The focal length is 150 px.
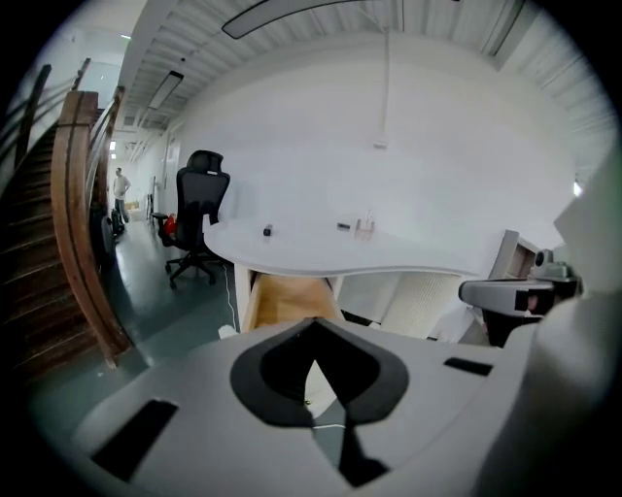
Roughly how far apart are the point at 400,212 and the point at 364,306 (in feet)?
2.310

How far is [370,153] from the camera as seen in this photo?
0.793m

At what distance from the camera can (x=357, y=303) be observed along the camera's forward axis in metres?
1.035

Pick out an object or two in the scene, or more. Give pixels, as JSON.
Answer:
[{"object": "drawer", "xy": [288, 299]}]

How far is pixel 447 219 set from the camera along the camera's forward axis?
0.698 m

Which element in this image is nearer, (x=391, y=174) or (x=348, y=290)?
(x=391, y=174)

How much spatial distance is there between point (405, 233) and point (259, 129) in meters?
1.441

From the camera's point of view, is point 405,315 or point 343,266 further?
point 405,315

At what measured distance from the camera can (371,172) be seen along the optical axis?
820 mm

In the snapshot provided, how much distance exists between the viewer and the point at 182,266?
3.669 feet

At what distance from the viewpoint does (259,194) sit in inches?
46.79

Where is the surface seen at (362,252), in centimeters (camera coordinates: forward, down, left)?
(38.7, 1.1, -13.6)

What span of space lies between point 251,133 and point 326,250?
4.705 feet

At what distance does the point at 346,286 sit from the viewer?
1.045 meters

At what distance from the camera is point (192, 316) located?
0.857 m

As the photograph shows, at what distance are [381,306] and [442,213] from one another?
2.442ft

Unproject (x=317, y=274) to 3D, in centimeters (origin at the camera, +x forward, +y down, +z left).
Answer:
(25.6, 4.5, -0.9)

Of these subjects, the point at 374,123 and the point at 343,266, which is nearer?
the point at 343,266
